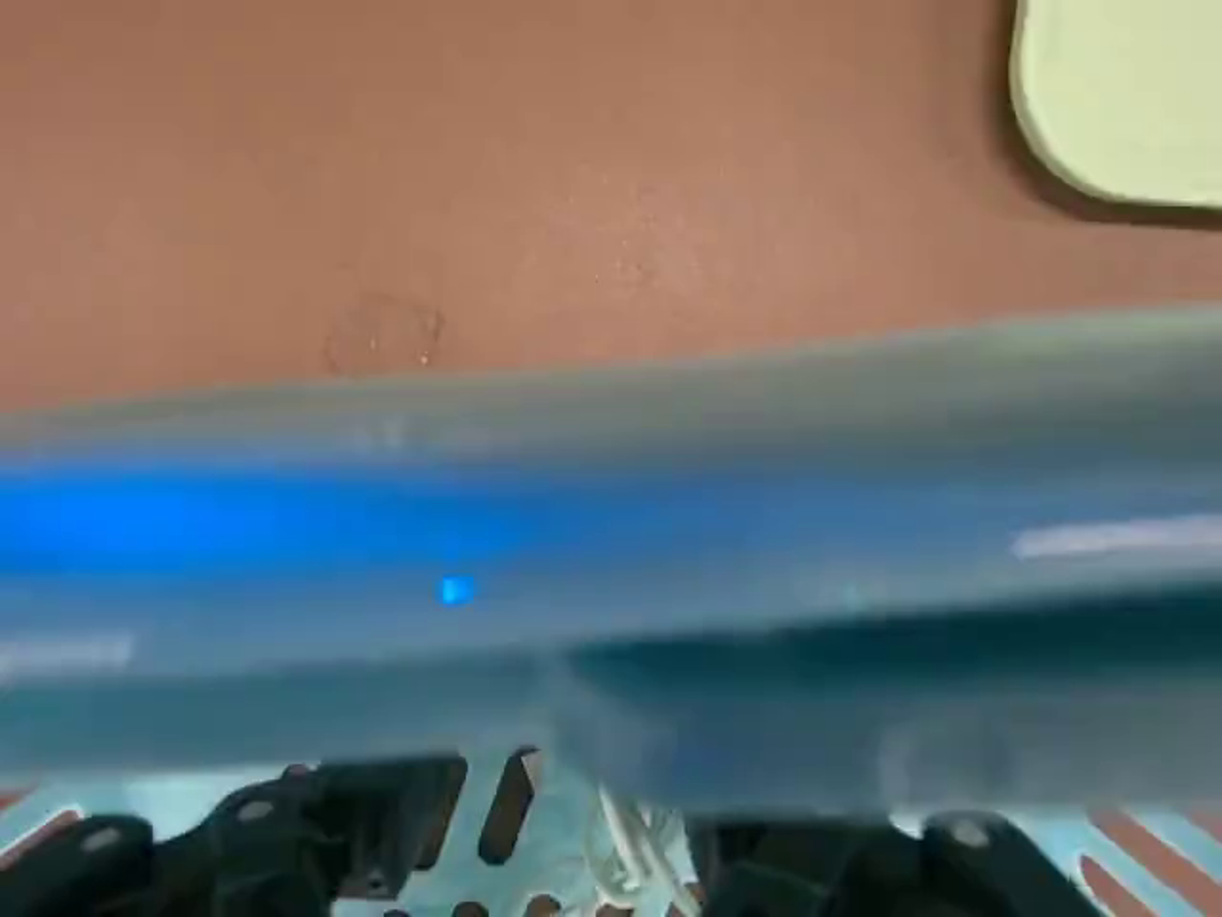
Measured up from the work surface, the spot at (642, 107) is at 0.0 cm.
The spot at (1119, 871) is 1.7 cm above the work surface.
